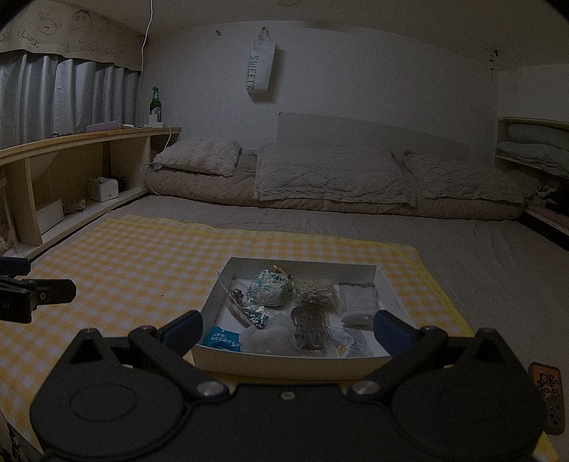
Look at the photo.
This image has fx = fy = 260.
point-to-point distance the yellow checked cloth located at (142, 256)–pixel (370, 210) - 87.2 centimetres
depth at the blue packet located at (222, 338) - 36.0 centimetres
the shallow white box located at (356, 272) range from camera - 55.5 centimetres
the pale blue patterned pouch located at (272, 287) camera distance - 47.3 centimetres
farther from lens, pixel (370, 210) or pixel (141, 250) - pixel (370, 210)
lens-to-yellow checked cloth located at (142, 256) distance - 60.2 centimetres
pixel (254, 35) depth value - 109.9 centimetres
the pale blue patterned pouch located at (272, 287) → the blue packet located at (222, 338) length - 14.4 centimetres
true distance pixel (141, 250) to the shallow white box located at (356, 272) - 54.3 centimetres
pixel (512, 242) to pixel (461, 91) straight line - 99.8 centimetres
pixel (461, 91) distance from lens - 115.2 centimetres
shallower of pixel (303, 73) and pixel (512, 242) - pixel (512, 242)
